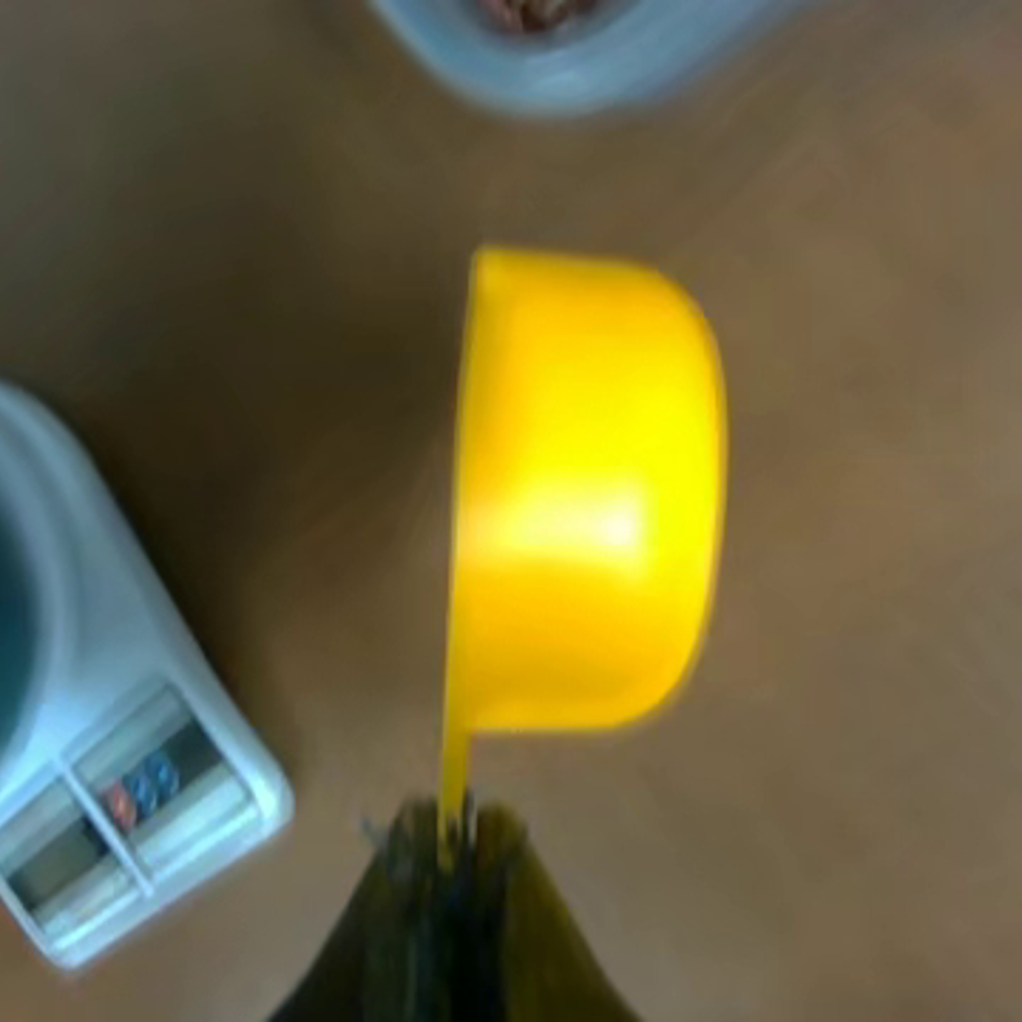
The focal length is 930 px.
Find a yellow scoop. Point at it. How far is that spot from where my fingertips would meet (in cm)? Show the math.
Where the fingertips would meet: pixel (466, 847), depth ≈ 9.5 cm
Yellow scoop: pixel (586, 512), depth ≈ 10.2 cm
Ahead = object depth - fingertip depth = 10.2 - 9.5 = 0.7 cm
Right of the fingertips ≈ 1.3 cm
Down from the fingertips ≈ -3.4 cm
Distance = √(ahead² + right² + down²) = √(0.7² + 1.3² + (-3.4)²) = 3.7 cm
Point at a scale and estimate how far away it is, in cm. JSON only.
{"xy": [132, 796], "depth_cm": 33.3}
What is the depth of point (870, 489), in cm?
22.7
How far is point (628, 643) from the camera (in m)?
0.11
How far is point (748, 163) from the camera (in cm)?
23.3
